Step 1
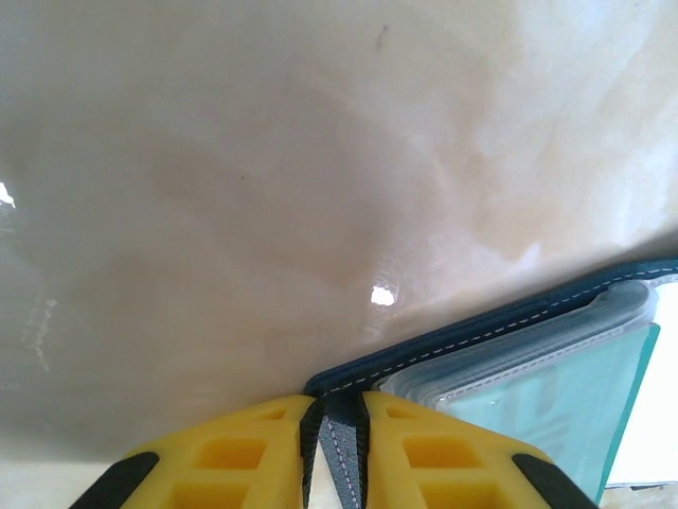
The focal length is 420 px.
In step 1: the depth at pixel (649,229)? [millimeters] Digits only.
98
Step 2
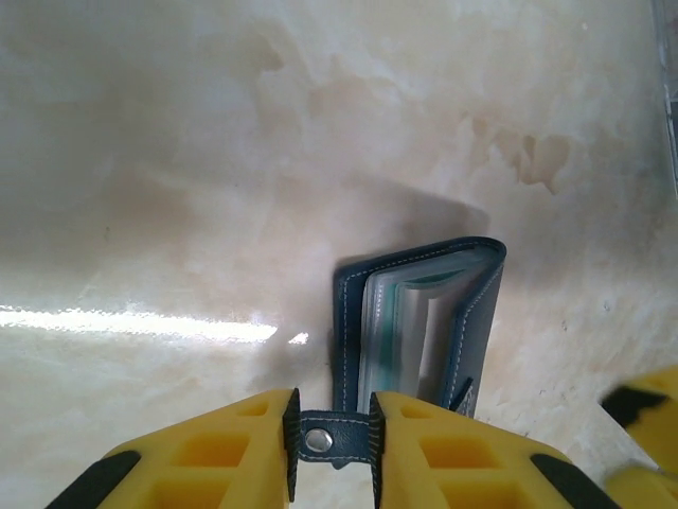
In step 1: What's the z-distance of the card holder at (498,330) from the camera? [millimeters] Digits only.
92
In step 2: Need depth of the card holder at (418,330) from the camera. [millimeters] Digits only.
147
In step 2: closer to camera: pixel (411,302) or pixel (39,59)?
pixel (39,59)
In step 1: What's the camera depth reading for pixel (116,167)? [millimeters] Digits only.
57
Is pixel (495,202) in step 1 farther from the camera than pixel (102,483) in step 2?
yes
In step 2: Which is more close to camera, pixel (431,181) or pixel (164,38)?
pixel (164,38)
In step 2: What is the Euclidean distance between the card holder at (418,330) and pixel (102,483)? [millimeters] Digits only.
110
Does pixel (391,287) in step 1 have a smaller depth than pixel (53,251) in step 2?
yes
